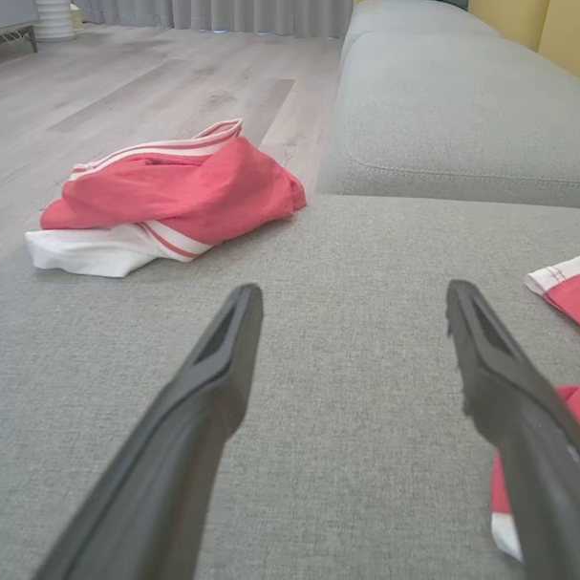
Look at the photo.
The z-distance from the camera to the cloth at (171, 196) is 317 mm.
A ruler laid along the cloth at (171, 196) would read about 195 mm.
